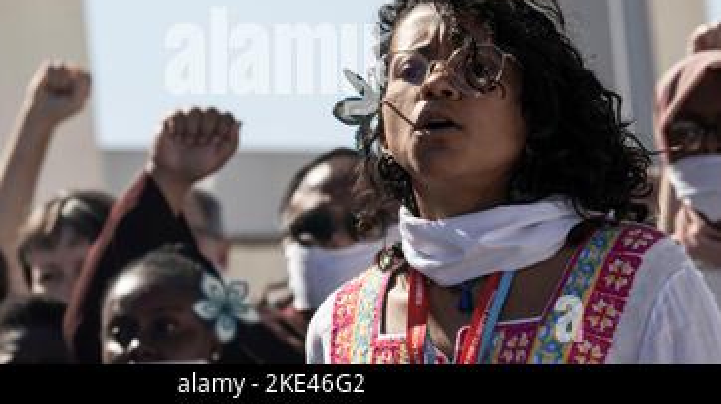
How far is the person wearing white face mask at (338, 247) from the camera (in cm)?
638.7
